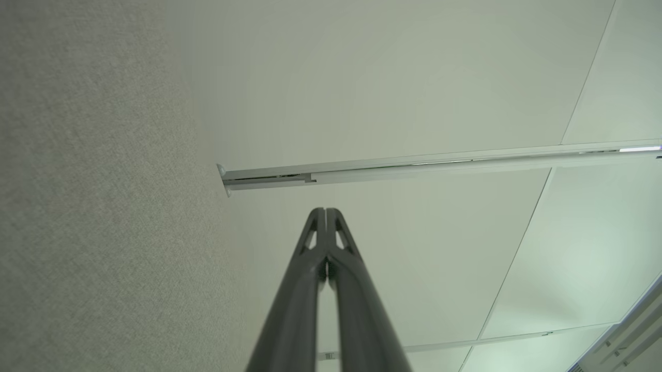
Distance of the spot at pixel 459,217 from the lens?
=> 850 millimetres.
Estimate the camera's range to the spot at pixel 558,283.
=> 1038 millimetres.
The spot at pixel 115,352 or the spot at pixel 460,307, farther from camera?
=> The spot at pixel 460,307.
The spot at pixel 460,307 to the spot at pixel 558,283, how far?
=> 424 millimetres.
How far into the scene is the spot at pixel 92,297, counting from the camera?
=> 151 millimetres.
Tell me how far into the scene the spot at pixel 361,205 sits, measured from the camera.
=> 817 millimetres.
